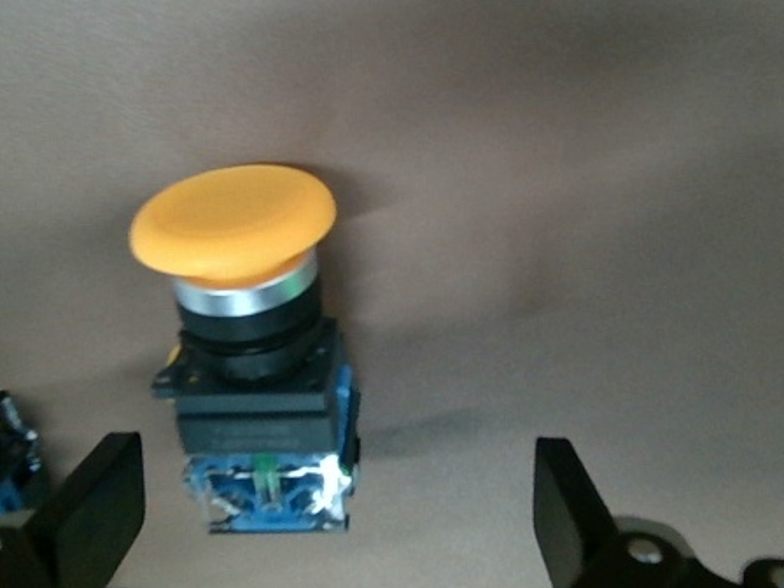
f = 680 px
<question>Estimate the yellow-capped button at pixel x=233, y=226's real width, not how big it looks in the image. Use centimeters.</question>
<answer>3.7cm</answer>
